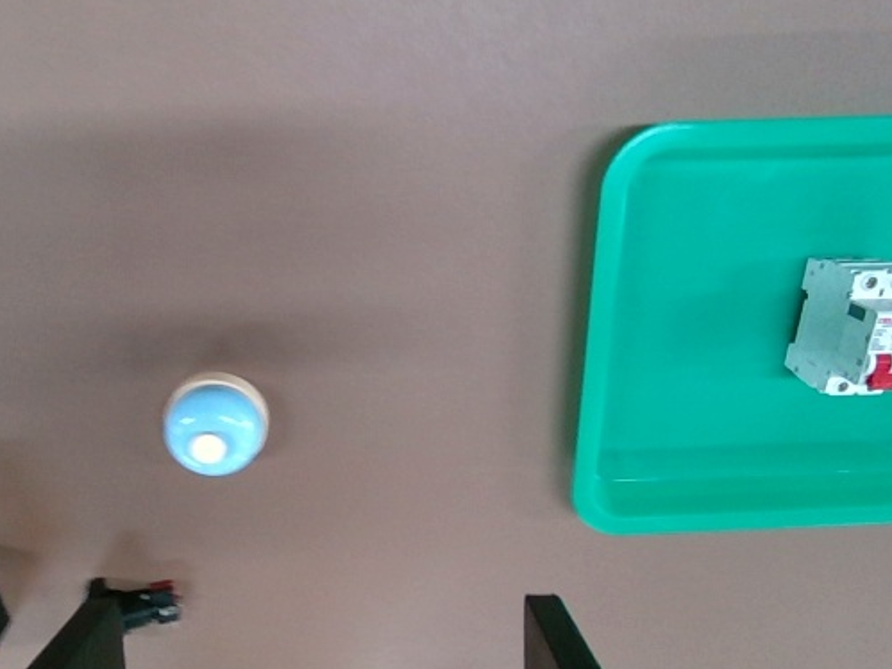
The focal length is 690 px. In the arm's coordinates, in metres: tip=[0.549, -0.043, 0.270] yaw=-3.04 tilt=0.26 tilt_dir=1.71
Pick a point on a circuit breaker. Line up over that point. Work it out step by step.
Circuit breaker: at (860, 328)
Where the gripper would land: (341, 289)
Offset right in the image ≈ 0.290 m
Offset up in the image ≈ -0.009 m
Image right, in the arm's axes = (cos(yaw), sin(yaw)) = (cos(-3.04), sin(-3.04)) = (-0.995, -0.101)
Image up, in the arm's axes = (-sin(yaw), cos(yaw)) = (0.101, -0.995)
Move = offset right × image right + offset up × image up = 0.290 × (-0.995, -0.101) + (-0.009) × (0.101, -0.995) = (-0.289, -0.020) m
Target = tip + move = (0.549, -0.043) + (-0.289, -0.020) = (0.260, -0.063) m
Length of the move = √((-0.289)² + (-0.020)²) = 0.290 m
Already lined up (within 0.02 m)? 0.290 ≥ 0.02, so no
